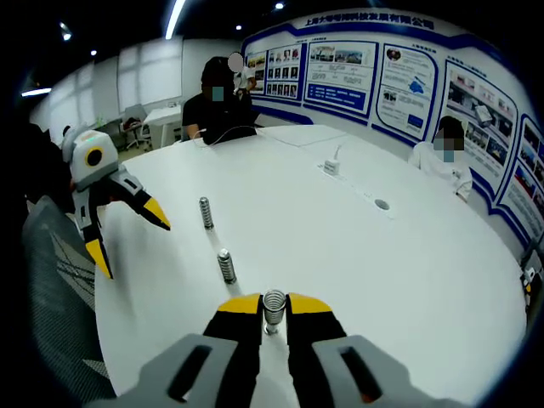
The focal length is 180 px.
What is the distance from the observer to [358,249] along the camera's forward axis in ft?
0.88

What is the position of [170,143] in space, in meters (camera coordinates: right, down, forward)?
(-1.393, -0.895, 1.978)

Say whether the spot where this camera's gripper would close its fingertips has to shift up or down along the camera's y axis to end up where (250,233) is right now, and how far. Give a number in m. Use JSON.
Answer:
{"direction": "up", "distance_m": 0.025}

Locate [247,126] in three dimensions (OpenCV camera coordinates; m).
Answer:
(-0.114, -0.353, 0.688)

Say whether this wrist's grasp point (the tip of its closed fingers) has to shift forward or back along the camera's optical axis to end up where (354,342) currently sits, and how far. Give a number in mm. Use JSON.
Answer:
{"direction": "back", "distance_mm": 77}

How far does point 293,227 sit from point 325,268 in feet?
0.30

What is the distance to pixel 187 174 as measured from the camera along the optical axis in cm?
42.4

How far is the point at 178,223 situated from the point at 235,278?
0.498 feet

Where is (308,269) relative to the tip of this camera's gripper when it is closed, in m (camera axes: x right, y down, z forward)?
(0.043, 0.021, 0.109)

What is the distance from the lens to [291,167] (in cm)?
48.1

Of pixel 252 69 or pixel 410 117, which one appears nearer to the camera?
pixel 410 117

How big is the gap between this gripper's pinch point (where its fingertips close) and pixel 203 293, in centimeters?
12.3

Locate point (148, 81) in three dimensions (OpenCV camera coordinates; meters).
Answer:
(-2.898, -2.958, 2.491)

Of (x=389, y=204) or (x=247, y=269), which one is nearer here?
(x=247, y=269)

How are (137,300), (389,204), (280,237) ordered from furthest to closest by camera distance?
1. (389,204)
2. (280,237)
3. (137,300)

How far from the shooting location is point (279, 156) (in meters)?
0.54

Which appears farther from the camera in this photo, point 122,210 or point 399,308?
point 122,210

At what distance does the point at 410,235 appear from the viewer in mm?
297

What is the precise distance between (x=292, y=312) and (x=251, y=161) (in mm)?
471

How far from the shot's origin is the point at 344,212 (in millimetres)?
343

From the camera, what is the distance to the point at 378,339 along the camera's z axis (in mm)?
149

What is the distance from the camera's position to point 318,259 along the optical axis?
25.0 centimetres

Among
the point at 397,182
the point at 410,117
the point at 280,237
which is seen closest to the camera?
the point at 280,237

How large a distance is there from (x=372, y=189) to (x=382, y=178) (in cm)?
11.6

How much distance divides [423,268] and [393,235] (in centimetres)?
9.4

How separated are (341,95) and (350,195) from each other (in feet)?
7.37

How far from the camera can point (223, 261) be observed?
0.18 metres
